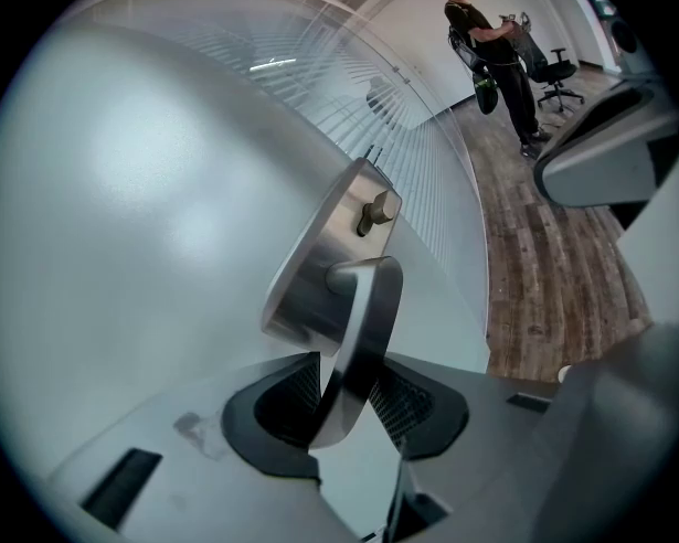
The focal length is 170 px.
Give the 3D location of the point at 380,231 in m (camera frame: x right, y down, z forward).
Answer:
(0.034, -0.034, 0.134)

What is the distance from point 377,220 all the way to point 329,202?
0.131 feet

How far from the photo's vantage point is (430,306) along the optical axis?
0.350 metres

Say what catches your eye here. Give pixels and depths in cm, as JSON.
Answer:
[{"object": "lever", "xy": [357, 343], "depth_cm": 7.5}, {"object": "small knob", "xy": [377, 211], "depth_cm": 12.5}]

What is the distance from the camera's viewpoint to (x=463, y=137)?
1.608 m

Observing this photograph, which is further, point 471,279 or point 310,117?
point 471,279

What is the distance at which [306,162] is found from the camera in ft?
0.695

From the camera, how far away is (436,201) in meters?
0.449

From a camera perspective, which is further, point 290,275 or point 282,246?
point 282,246

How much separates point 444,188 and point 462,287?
1.221 feet

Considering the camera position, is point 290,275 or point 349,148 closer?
point 290,275

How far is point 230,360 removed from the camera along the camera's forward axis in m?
0.139

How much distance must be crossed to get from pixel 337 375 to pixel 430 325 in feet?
1.155

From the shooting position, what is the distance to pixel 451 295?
1.398 ft

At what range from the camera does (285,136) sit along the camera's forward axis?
194mm

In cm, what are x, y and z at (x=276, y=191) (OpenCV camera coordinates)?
(-7.9, -10.1, 19.0)

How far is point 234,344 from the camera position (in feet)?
0.475

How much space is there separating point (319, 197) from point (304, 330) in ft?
0.605
